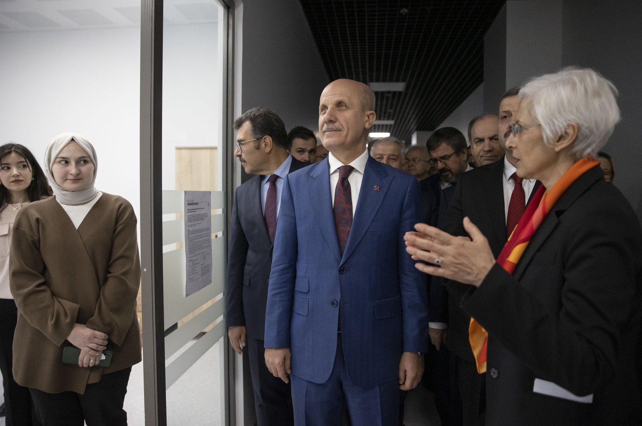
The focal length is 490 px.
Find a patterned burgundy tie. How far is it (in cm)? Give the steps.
Position in the image: (343, 206)
Endpoints: (342, 254), (344, 165)
Size in the image = sqrt((344 - 342)**2 + (254 - 165)**2) = 89 px
True size ~ 28.8 cm
Distance = focal length * true size / size in the image = 490 * 28.8 / 89 = 158.6 cm
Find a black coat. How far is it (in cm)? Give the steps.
Position in the image: (492, 225)
Endpoints: (455, 352), (488, 165)
Size in the image = sqrt((488 - 455)**2 + (352 - 165)**2) = 190 px
True size ~ 65.0 cm
Distance = focal length * true size / size in the image = 490 * 65.0 / 190 = 167.6 cm
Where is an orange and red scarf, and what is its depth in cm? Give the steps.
Position in the image: (522, 243)
Endpoints: (478, 370), (584, 158)
Size in the image = sqrt((584 - 478)**2 + (370 - 158)**2) = 237 px
True size ~ 56.2 cm
Distance = focal length * true size / size in the image = 490 * 56.2 / 237 = 116.2 cm
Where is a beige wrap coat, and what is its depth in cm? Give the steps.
Position in the image: (73, 289)
Endpoints: (57, 391), (104, 193)
Size in the image = sqrt((104 - 57)**2 + (391 - 193)**2) = 204 px
True size ~ 67.0 cm
Distance = focal length * true size / size in the image = 490 * 67.0 / 204 = 160.9 cm
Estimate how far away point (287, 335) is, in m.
1.581
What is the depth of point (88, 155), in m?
1.690
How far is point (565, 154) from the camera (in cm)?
111.6
